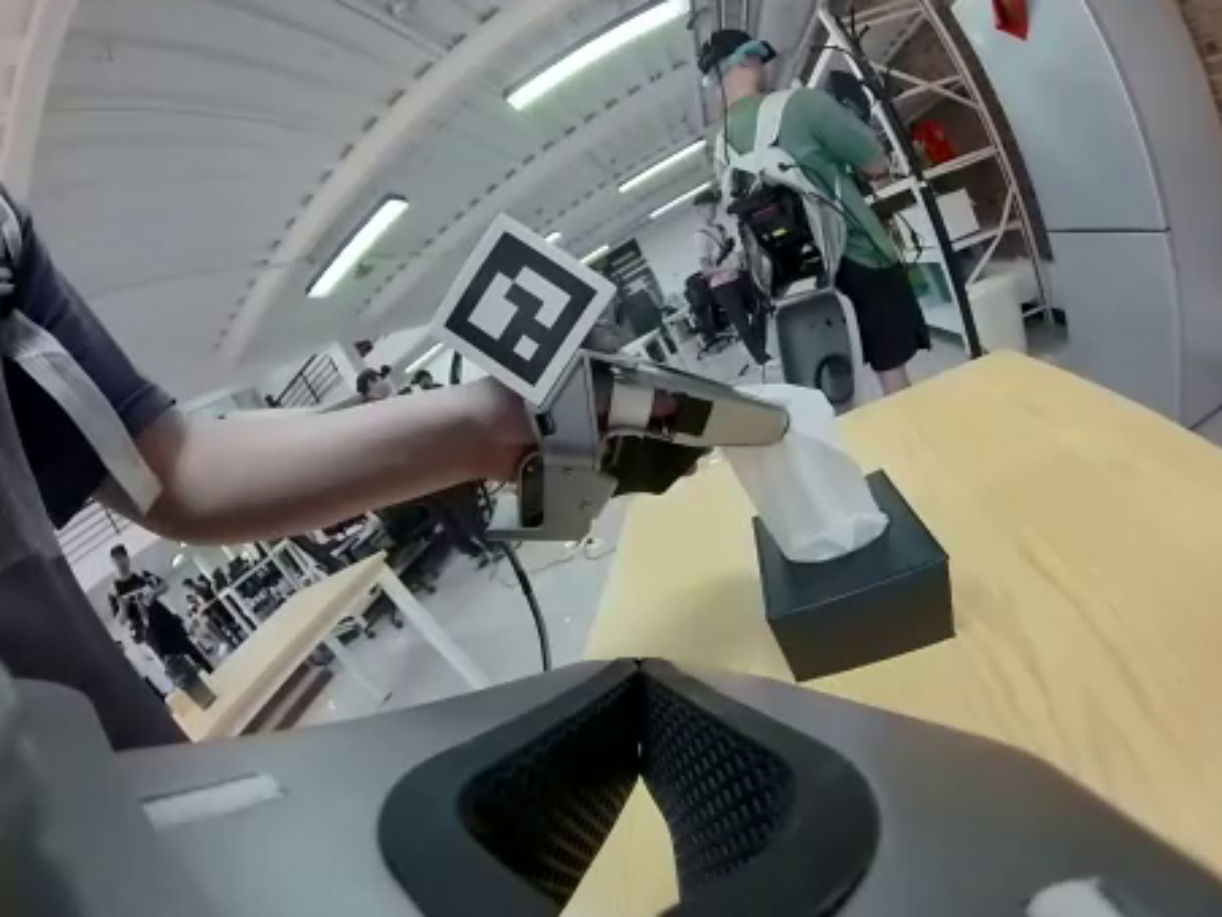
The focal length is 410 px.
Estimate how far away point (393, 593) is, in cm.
141.1
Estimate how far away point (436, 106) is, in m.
1.860
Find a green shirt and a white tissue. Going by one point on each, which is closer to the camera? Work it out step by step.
Green shirt: pixel (852, 147), depth ~ 93.5 cm
White tissue: pixel (807, 488), depth ~ 23.6 cm
Compare the depths: 23.6 < 93.5
Closer to the camera: white tissue
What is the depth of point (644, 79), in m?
2.943
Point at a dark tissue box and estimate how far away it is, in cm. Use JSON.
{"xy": [871, 604], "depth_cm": 21.7}
